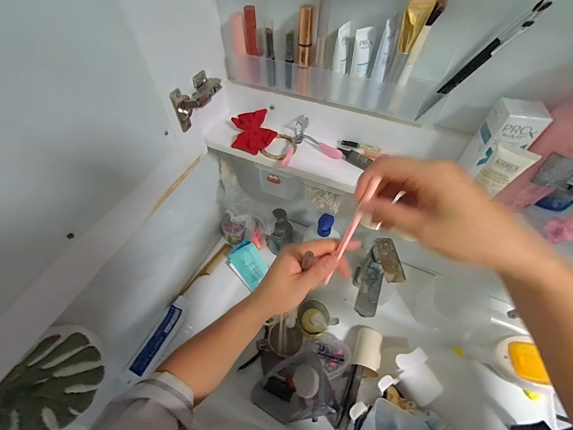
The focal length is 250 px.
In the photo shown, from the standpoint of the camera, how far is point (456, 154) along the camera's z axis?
37.1cm

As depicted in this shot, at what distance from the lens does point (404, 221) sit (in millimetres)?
196

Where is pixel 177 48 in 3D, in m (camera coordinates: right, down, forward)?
(-0.142, -0.216, 0.322)

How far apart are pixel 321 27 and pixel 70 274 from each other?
0.43m

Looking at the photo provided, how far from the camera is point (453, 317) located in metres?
0.61

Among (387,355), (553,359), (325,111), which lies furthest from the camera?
(387,355)

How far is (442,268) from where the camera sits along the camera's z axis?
0.63 meters

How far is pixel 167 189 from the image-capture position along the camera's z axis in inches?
15.47

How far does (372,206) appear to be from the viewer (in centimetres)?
21.6

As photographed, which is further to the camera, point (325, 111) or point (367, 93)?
point (325, 111)

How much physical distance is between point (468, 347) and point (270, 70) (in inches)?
27.55

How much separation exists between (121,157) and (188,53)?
17.2 centimetres

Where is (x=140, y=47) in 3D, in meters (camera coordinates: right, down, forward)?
(-0.164, -0.188, 0.278)

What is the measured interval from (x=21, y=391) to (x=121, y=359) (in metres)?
0.24

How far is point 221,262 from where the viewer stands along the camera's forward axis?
2.247ft

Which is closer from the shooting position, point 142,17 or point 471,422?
point 142,17

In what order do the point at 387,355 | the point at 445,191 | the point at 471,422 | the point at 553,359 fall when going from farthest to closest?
the point at 387,355
the point at 471,422
the point at 553,359
the point at 445,191

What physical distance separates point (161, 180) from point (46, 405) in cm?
37.0

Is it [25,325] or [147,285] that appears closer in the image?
[25,325]

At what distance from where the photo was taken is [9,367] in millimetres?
262

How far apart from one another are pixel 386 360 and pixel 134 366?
1.975 feet

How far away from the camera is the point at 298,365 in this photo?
657 mm

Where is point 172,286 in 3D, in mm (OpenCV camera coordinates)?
(-275, 173, 605)
